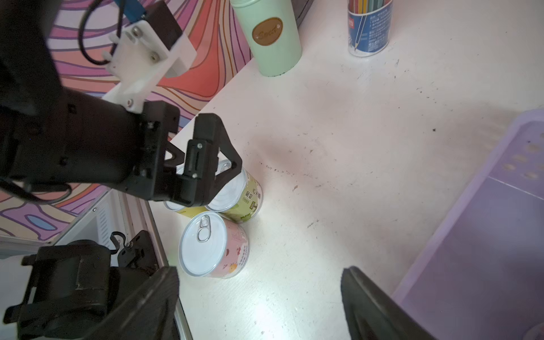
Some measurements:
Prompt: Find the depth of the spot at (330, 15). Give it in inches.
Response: 17.5in

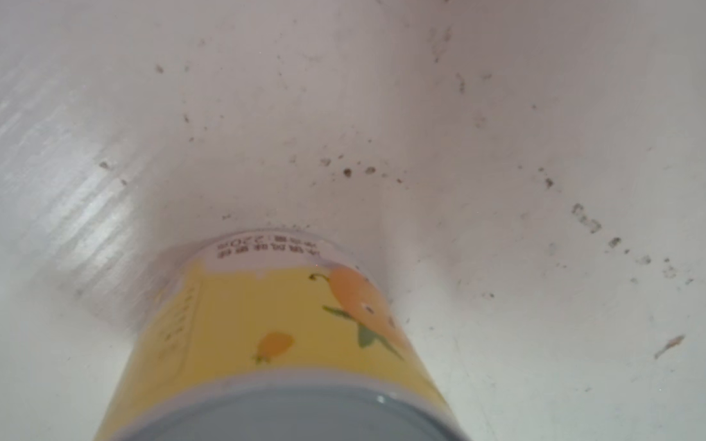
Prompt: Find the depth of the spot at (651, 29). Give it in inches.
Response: 4.8in

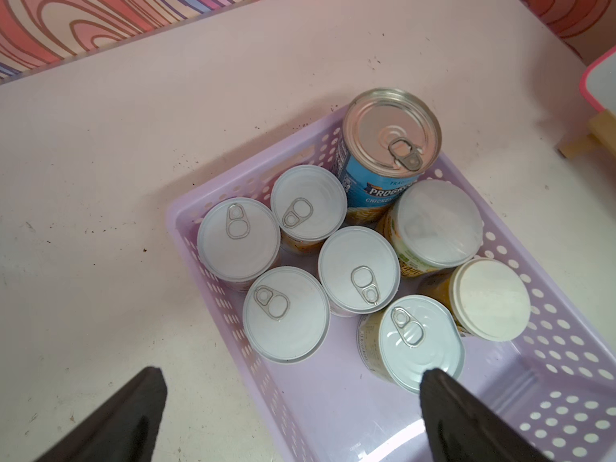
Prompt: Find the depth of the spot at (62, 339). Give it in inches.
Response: 10.1in

